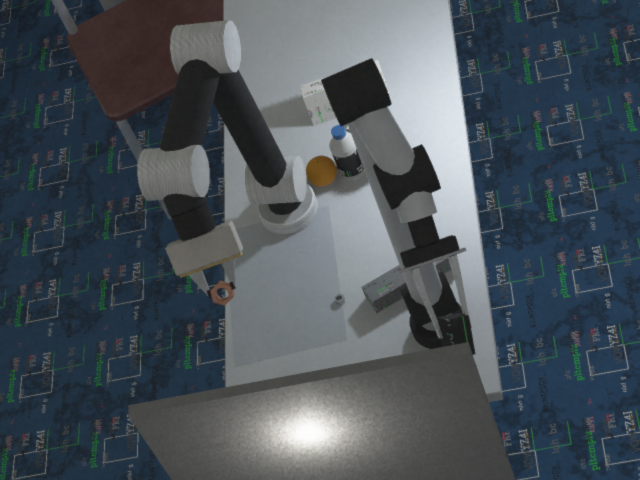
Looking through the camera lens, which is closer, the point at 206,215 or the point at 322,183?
the point at 206,215

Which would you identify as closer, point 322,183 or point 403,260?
point 403,260

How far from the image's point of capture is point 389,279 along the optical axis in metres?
3.195

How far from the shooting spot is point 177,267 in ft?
9.739

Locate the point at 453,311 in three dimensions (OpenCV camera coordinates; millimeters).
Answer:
(253, 135, 3055)

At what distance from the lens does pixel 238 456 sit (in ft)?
8.877

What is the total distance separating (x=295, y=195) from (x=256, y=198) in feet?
0.277

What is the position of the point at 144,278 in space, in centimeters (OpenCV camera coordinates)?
(-49.6, 10.9, 455.8)

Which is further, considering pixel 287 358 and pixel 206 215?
pixel 287 358

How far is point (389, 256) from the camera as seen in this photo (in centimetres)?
328.0

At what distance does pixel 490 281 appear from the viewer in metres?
4.236

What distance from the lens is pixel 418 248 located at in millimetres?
2658

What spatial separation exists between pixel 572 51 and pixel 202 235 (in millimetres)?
2022

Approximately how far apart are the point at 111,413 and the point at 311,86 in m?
1.248

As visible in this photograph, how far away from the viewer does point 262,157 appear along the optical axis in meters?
3.216

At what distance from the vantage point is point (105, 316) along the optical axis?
14.796 ft

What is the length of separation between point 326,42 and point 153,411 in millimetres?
1367
